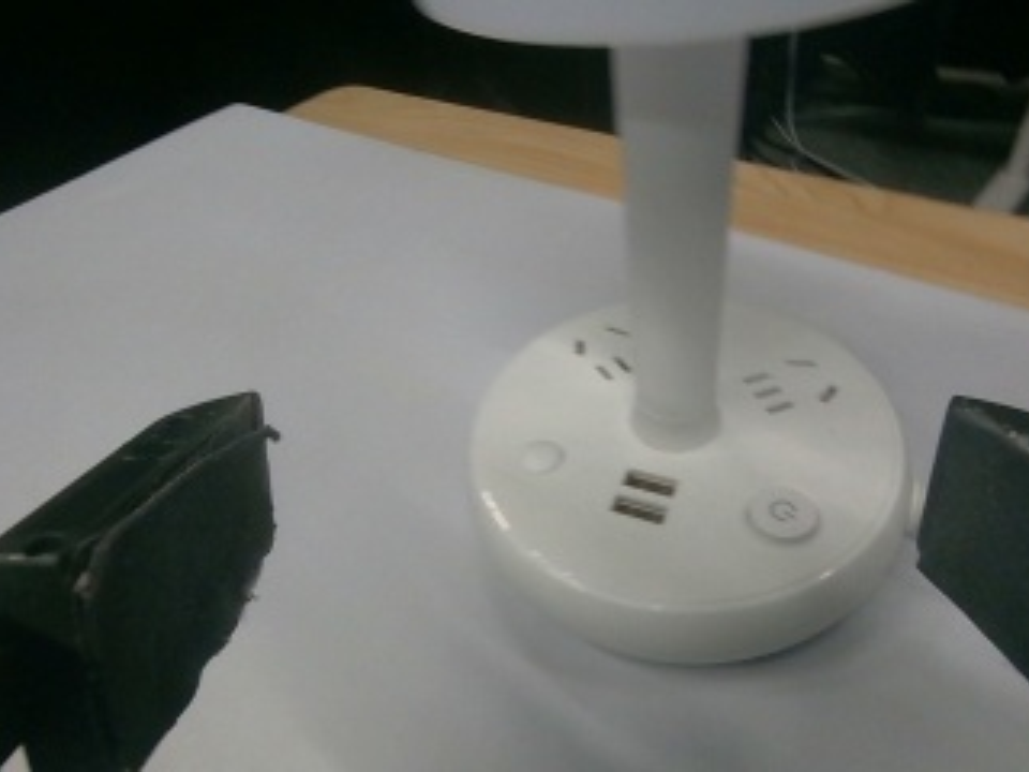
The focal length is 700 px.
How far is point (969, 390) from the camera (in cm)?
22.4
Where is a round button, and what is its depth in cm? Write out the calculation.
Pixel: (783, 513)
Edge pixels: (747, 514), (818, 514)
Apparent size = 818 - 747 = 71 px
Real size ≈ 1.6 cm
Distance = focal length * real size / apparent size = 700 * 1.6 / 71 = 15.8 cm
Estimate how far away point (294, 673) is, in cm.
18.4
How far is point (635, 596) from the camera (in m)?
0.156
